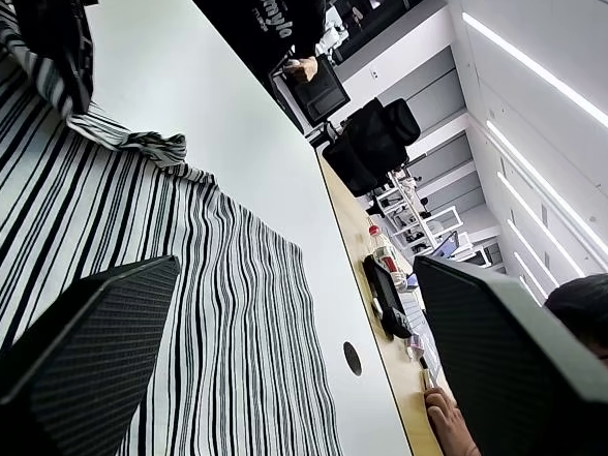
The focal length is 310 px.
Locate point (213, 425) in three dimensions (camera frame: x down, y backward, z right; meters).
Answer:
(0.131, -0.201, -0.060)

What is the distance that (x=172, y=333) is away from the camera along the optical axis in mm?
211

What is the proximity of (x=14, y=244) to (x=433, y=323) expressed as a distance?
20.2cm

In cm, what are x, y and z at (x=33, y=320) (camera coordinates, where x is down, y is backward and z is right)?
(4.5, -15.0, -13.3)

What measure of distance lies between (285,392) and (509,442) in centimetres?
25.1

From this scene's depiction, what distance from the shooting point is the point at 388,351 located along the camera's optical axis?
591 millimetres

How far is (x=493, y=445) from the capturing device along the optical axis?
0.064 m

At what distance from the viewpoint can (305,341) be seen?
0.350 metres

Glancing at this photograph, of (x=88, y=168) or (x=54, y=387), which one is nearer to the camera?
(x=54, y=387)

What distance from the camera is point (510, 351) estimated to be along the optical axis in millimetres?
60

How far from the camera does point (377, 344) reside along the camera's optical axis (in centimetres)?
55.5

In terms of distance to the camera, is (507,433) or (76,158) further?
(76,158)

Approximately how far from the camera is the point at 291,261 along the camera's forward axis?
425mm

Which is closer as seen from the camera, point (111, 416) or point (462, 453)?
point (111, 416)

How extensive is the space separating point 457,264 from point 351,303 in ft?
1.579

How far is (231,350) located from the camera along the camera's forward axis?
0.813 ft

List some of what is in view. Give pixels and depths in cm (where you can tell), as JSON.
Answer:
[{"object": "bottle", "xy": [384, 252], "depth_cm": 86.0}, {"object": "black office chair", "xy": [373, 144]}]

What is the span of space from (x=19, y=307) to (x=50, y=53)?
0.142m
